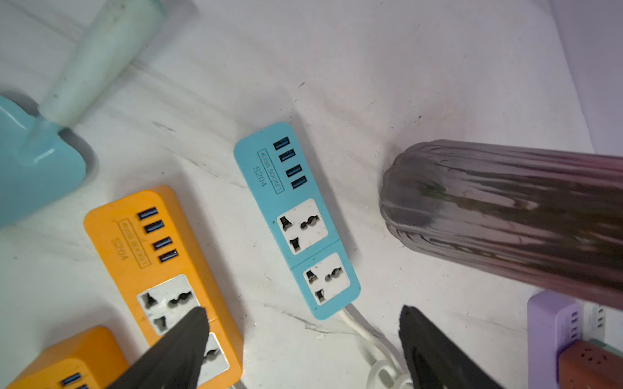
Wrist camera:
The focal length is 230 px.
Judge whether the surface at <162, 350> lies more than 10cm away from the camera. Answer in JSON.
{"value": false}
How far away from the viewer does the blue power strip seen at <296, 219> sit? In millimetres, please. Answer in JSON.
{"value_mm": 183}
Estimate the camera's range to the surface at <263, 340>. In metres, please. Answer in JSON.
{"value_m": 0.219}
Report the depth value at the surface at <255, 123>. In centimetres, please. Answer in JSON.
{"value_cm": 19.3}
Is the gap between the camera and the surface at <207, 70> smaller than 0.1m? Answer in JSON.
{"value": false}
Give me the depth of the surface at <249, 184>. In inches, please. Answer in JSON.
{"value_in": 6.7}
